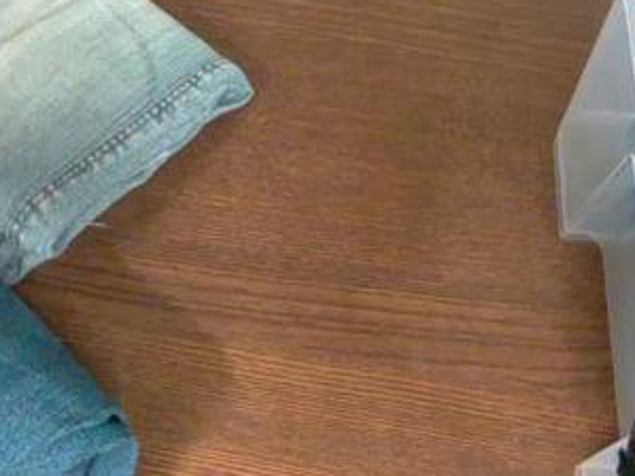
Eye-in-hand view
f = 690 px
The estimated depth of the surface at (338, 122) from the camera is 364 mm.
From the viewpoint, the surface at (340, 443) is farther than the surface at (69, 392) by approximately 46 mm.
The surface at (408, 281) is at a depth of 332 mm.
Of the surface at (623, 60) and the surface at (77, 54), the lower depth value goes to the surface at (623, 60).
